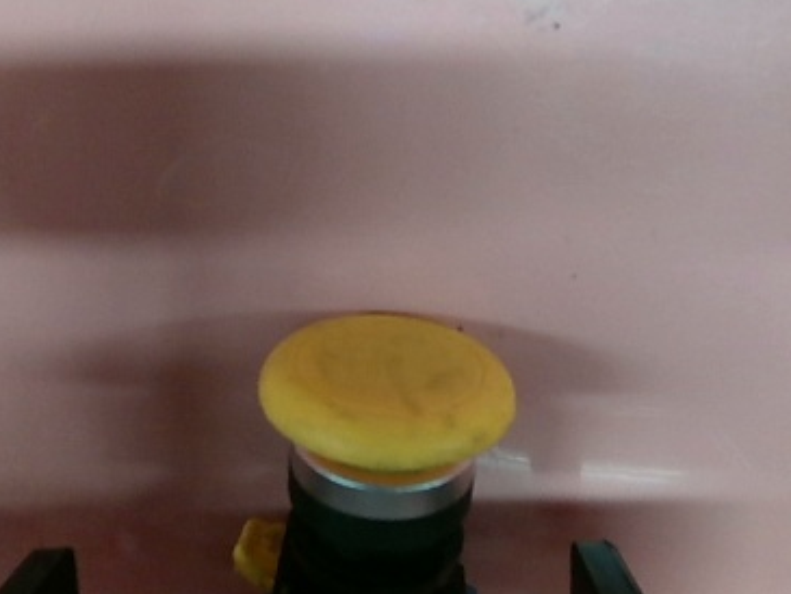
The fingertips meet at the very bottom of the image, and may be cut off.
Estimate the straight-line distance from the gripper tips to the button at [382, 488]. 2.0 inches
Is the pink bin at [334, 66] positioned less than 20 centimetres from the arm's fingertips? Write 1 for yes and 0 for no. 1
